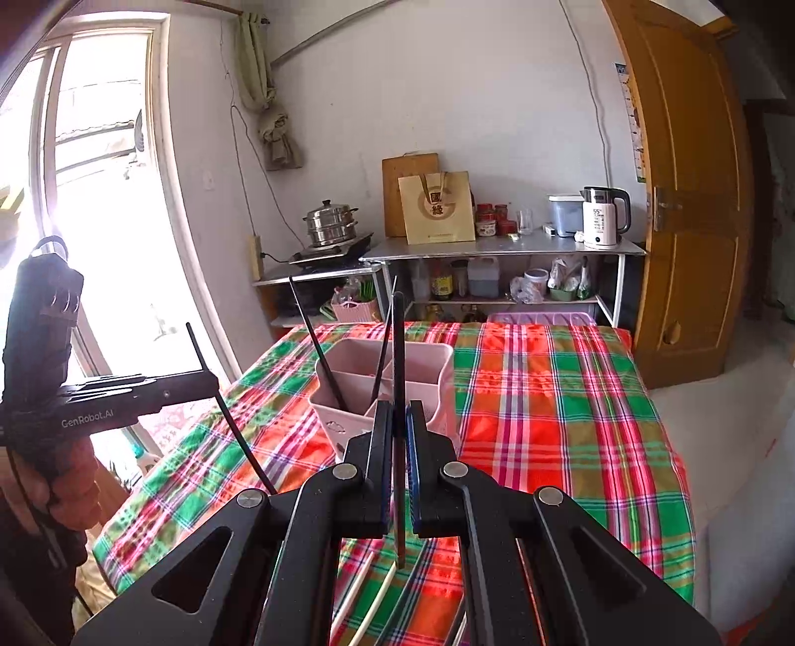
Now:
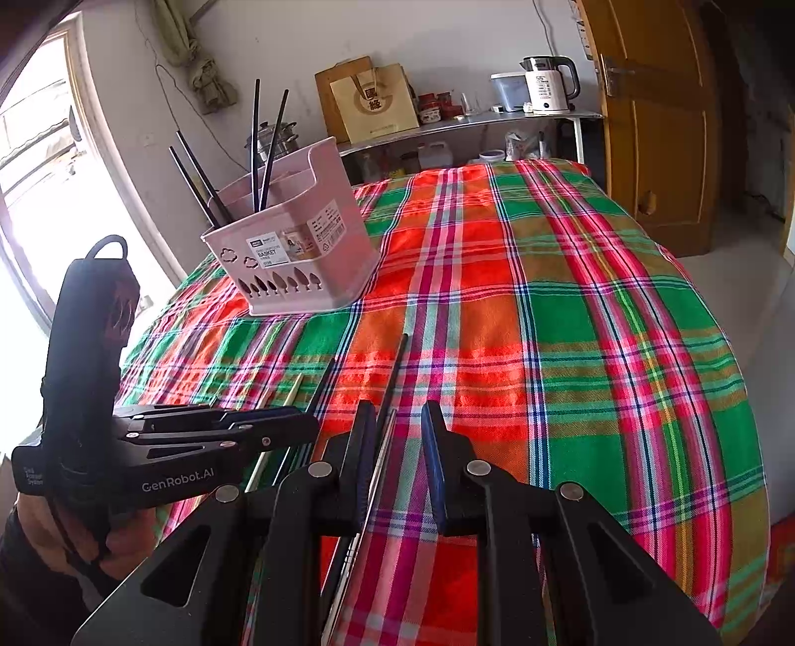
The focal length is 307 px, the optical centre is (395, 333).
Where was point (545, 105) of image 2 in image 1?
[597, 239]
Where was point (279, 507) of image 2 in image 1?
on the gripper
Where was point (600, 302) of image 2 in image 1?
[616, 516]
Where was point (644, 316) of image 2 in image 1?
[642, 529]
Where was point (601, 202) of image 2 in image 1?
[638, 402]
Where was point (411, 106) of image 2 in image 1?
[471, 217]
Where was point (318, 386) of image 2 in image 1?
[418, 560]
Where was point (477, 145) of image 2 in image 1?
[524, 262]
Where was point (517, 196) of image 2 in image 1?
[573, 388]
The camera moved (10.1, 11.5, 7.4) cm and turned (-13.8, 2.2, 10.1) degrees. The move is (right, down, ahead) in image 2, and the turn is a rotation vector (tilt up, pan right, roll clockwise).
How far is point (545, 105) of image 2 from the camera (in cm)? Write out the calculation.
Match in image 1: (597, 239)
Lens distortion: too large to triangulate
Depth by eye ≈ 76.6 cm
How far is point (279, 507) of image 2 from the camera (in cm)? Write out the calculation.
Match in image 1: it moves with the camera, so can't triangulate
Depth by eye ≈ 6.1 cm
